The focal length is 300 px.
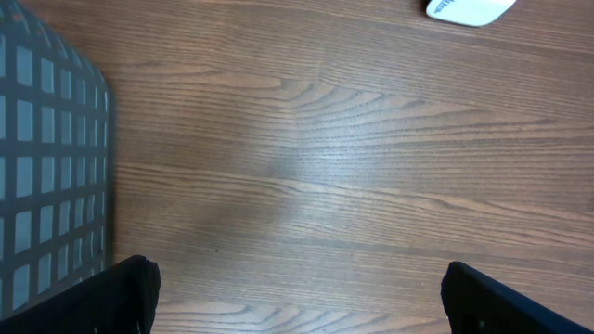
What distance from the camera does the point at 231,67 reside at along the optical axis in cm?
36.4

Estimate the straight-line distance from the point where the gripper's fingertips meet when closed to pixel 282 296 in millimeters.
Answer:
311

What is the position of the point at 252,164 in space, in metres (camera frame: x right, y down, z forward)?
(-0.056, -0.004, 0.369)

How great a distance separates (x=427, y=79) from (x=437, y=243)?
8.44 inches

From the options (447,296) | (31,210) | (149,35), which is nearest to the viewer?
(447,296)

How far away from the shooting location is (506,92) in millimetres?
397

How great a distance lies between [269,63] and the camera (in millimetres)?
368

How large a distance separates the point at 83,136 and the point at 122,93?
0.341ft

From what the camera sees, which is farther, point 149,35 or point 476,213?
point 476,213

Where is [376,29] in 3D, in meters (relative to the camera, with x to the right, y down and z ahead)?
(0.098, -0.175, 0.378)

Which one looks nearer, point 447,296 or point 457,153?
point 447,296

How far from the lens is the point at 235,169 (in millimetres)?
368

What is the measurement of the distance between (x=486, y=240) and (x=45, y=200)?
0.479 metres

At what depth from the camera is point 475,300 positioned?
7.9cm

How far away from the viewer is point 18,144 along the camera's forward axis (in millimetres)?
189

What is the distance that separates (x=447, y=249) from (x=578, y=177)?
0.210m

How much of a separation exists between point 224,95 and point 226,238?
175 millimetres

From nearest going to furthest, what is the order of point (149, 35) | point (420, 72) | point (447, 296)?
point (447, 296) → point (149, 35) → point (420, 72)

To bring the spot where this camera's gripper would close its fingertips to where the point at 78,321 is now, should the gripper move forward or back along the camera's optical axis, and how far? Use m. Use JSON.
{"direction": "back", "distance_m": 0.030}

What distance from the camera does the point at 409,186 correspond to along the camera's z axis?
389 mm

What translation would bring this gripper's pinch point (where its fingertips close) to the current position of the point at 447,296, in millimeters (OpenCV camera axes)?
(48, 6, -2)

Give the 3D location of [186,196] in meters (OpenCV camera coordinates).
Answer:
(-0.136, 0.034, 0.363)

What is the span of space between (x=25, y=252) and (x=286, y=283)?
26.1cm

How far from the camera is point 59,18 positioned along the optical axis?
344mm

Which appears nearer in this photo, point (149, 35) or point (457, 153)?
point (149, 35)

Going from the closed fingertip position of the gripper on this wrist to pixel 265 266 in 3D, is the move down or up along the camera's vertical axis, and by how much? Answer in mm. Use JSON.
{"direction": "down", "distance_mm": 89}

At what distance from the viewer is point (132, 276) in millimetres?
84
